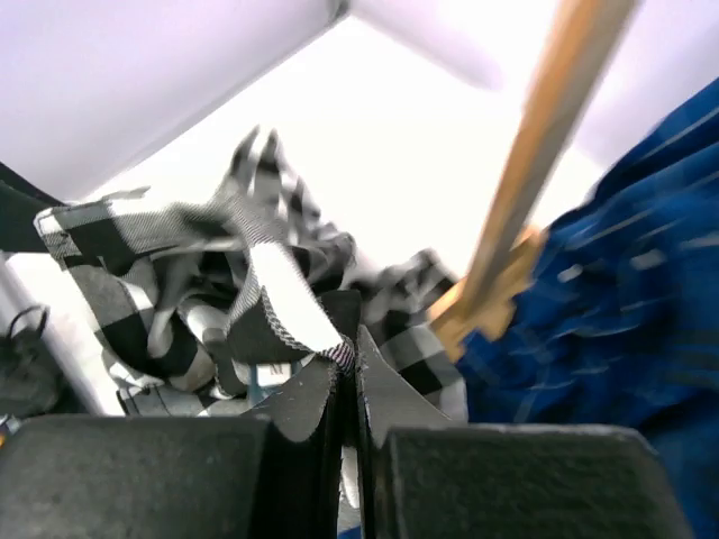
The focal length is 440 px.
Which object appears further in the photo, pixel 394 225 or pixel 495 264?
pixel 394 225

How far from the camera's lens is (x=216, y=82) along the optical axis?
0.783 metres

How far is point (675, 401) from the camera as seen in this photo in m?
0.288

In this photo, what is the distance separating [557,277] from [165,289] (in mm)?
406

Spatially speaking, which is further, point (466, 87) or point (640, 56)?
point (466, 87)

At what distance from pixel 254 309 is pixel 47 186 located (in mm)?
739

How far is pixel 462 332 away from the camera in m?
0.531

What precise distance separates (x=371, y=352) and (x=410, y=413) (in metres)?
0.039

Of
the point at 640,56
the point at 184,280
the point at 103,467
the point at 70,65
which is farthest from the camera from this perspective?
the point at 70,65

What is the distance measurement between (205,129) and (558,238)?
571 millimetres

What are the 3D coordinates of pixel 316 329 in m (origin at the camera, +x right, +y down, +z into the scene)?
(-0.011, 0.014, 0.111)

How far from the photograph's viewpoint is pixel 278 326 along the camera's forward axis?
0.376 feet

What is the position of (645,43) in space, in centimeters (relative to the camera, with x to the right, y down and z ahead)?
(32.7, -26.3, 49.8)

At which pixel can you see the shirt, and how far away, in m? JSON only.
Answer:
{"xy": [282, 293], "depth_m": 0.116}

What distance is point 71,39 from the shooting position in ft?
1.921

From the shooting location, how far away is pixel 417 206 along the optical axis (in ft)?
2.045

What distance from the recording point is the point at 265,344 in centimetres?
12.4

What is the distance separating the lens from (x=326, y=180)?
65.5 cm
